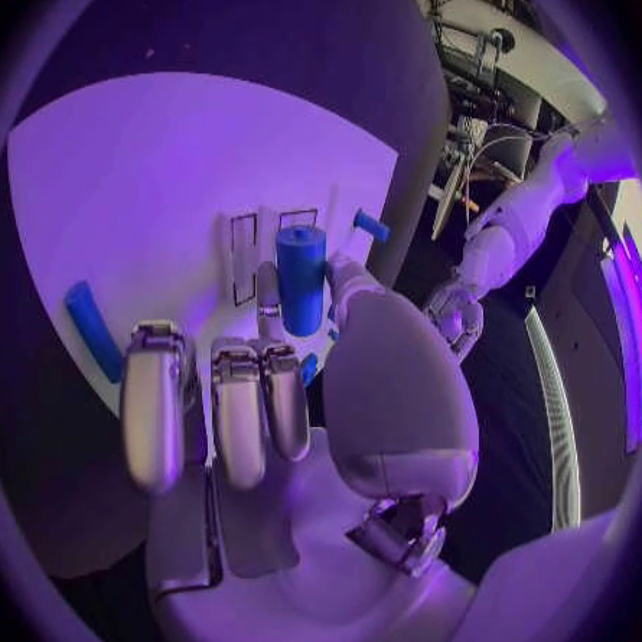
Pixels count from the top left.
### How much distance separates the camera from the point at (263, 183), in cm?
Depth: 11.7 cm.

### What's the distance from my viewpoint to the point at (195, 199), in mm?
Estimated at 86 mm.

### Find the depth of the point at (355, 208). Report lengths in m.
It's about 0.224 m away.

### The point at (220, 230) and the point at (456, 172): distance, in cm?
Just about 159.7 cm.

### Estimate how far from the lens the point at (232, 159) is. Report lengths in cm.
Approximately 9.2 cm.

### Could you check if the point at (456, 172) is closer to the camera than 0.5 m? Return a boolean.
false

